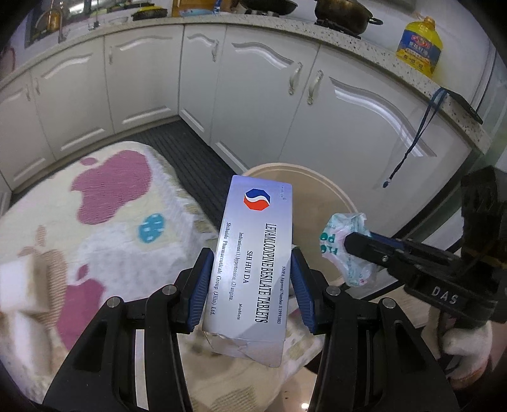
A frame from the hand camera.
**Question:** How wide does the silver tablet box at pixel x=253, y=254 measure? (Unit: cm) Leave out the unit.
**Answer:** 4.5

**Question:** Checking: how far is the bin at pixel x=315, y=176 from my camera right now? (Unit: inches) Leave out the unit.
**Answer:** 16.2

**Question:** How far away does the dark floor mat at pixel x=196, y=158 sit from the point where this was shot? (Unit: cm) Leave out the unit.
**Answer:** 100.6

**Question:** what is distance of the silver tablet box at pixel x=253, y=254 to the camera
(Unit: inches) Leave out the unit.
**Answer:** 4.4

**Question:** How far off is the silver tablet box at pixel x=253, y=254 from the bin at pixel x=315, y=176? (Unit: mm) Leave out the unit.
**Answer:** 344

